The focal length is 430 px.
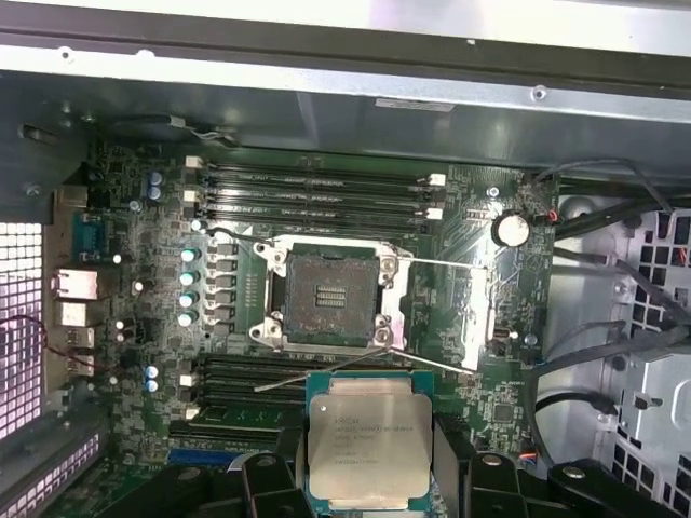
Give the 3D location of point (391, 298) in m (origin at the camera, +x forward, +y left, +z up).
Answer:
(0.275, -0.030, -0.022)

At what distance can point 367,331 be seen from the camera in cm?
28.0

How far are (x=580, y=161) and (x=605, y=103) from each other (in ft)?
0.398

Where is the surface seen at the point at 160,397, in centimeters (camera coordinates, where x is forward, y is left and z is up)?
(28.6, 12.5, -9.0)

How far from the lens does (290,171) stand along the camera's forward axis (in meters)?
0.274

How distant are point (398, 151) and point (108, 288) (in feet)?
0.658

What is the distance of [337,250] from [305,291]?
0.112ft

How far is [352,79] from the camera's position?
0.413ft

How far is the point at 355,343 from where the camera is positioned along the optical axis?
11.17 inches

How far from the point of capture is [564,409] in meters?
0.305

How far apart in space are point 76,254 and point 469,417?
0.278 meters

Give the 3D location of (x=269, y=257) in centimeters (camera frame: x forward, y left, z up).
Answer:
(27.7, 4.9, 0.5)

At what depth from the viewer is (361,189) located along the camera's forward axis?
27.4 cm

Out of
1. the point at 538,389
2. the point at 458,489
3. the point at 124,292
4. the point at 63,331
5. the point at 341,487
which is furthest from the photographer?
the point at 538,389

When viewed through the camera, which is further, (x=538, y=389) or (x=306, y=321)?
(x=538, y=389)

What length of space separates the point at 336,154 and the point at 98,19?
167 millimetres

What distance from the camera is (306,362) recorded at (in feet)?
0.931

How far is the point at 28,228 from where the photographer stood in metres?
0.230

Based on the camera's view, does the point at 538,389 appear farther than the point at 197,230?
Yes

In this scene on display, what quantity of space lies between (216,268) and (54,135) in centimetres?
11.2

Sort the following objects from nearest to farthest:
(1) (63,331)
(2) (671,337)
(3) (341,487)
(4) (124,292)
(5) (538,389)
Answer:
(3) (341,487)
(2) (671,337)
(1) (63,331)
(4) (124,292)
(5) (538,389)

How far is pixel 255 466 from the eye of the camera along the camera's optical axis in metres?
0.103
